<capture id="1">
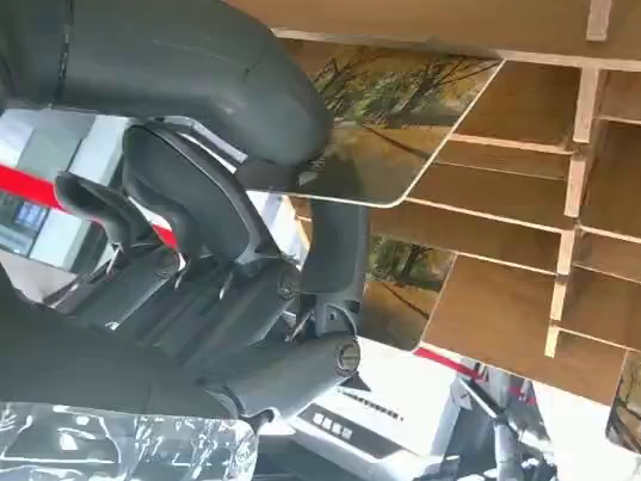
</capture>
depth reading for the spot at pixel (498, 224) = 157 mm
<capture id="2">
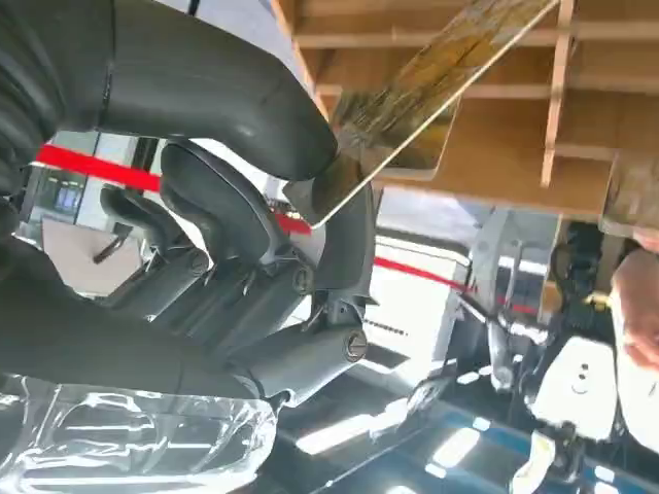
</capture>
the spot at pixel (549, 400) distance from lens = 1777 mm
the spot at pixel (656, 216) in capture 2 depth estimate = 139 mm
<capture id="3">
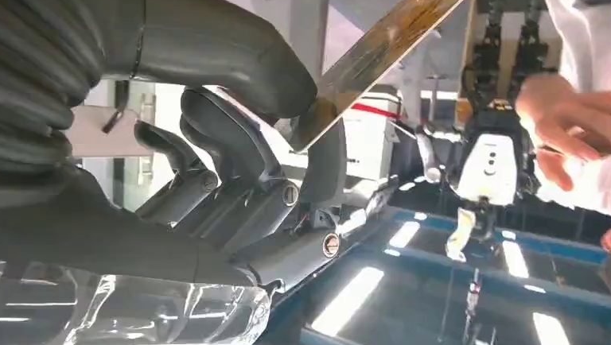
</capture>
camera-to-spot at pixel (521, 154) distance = 1791 mm
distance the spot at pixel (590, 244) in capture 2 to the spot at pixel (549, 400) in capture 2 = 679 mm
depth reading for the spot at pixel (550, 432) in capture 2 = 1867 mm
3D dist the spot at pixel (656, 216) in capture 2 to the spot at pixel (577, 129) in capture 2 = 40 mm
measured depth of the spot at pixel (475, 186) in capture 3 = 1853 mm
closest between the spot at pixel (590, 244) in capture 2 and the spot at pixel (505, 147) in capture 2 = the spot at pixel (505, 147) in capture 2
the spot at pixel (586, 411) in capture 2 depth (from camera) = 1724 mm
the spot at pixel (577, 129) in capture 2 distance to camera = 158 mm
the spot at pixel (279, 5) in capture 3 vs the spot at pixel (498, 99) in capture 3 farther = the spot at pixel (498, 99) in capture 3
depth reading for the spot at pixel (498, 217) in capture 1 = 134 mm
